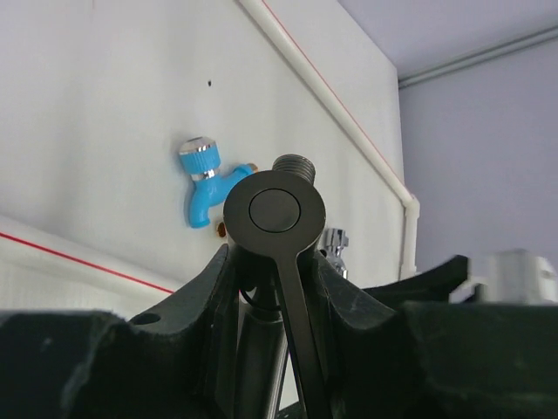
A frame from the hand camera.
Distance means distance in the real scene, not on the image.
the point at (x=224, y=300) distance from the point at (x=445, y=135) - 932 millimetres
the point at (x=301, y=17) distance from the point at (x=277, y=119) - 211 millimetres
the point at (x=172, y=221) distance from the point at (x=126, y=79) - 138 millimetres
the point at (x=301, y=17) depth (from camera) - 566 millimetres
